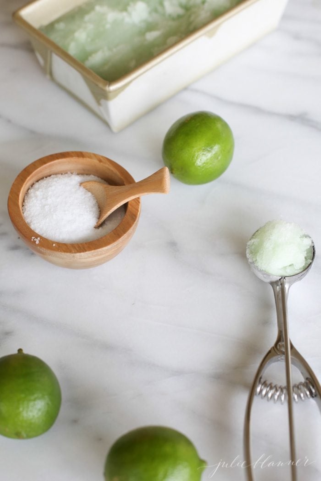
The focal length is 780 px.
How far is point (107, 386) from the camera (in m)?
0.559
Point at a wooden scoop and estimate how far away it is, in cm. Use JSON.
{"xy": [125, 192], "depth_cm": 56.4}
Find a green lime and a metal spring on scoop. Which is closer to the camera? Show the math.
Green lime: pixel (198, 148), depth ≈ 60.4 cm
Metal spring on scoop: pixel (282, 391), depth ≈ 54.3 cm
Depths: 54.3 < 60.4
Closer: metal spring on scoop
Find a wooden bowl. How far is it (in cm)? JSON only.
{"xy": [81, 249], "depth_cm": 54.7}
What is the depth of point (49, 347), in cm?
57.1
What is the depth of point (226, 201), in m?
0.645
